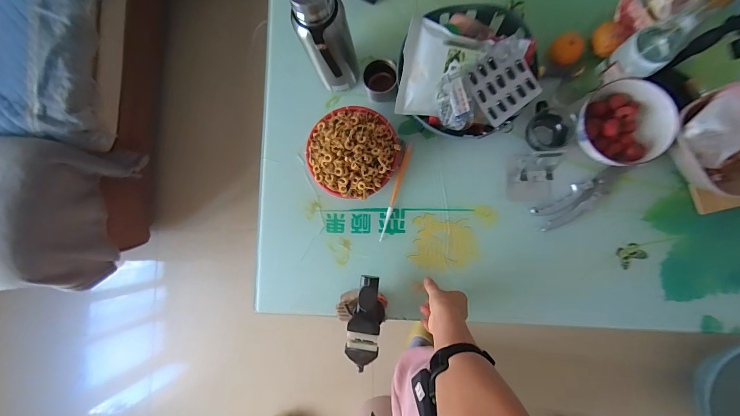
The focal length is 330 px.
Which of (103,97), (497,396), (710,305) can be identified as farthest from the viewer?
(103,97)

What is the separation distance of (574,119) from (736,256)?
0.387 m

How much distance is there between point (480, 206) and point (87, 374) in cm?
258.0

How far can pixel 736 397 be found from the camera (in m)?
0.959

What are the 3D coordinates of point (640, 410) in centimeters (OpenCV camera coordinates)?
(80.9, 60.5, 98.8)

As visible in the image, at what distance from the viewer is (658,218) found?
2.012ft

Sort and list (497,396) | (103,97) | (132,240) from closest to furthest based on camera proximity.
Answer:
(497,396) → (103,97) → (132,240)

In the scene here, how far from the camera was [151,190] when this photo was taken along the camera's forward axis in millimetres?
1123

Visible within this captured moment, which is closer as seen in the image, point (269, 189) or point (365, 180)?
point (365, 180)

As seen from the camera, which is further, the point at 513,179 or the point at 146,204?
the point at 146,204

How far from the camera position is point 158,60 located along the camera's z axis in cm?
116.6

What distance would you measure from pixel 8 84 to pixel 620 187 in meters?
1.434

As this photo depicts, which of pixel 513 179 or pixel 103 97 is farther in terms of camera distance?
pixel 103 97

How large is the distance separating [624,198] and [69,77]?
1287 millimetres

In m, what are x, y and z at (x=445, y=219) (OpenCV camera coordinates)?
(0.153, 0.024, 0.668)

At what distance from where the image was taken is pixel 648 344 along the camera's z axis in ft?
3.216

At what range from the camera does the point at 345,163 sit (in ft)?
1.964

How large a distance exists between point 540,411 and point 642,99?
3.130ft

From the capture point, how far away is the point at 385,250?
2.209ft

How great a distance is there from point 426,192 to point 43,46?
0.980 meters

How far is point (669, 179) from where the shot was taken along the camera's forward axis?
612mm

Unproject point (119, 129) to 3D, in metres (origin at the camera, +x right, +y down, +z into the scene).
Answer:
(-0.737, -0.233, 0.974)

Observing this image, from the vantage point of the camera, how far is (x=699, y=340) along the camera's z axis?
918 mm
